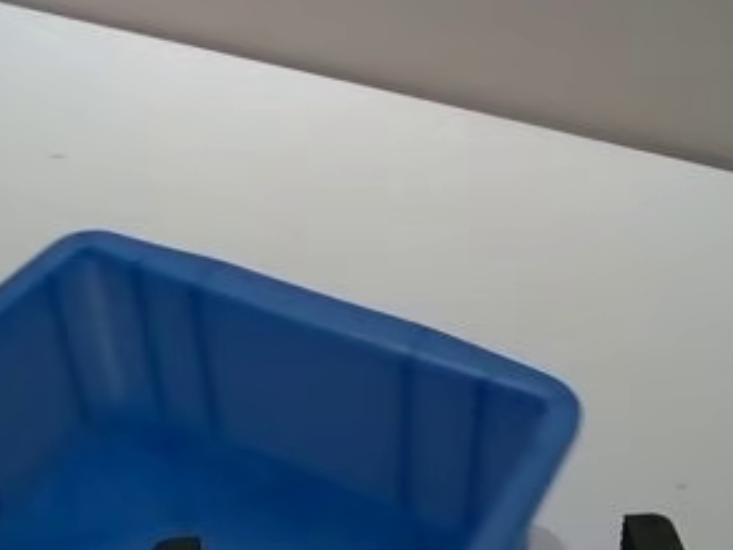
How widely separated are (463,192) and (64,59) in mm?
259

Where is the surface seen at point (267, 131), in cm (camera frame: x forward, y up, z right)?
(51.6, 7.4, -5.1)

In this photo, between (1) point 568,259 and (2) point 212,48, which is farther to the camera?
(2) point 212,48

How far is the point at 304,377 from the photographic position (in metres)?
0.307

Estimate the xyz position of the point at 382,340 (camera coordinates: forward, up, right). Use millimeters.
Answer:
(286, -19, 5)

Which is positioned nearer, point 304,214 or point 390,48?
point 304,214

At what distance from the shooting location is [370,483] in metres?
0.321

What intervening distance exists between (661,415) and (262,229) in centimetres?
19.5

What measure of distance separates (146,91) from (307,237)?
6.35 inches

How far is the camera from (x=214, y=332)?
31.5cm

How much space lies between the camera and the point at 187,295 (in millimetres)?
311

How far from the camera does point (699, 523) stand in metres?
0.326

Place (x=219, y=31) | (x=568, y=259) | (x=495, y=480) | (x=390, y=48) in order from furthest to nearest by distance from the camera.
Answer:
(x=219, y=31), (x=390, y=48), (x=568, y=259), (x=495, y=480)

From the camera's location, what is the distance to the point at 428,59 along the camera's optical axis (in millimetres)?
542

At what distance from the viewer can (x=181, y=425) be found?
1.145 feet

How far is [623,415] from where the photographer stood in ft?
1.195

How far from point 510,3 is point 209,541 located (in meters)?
0.315
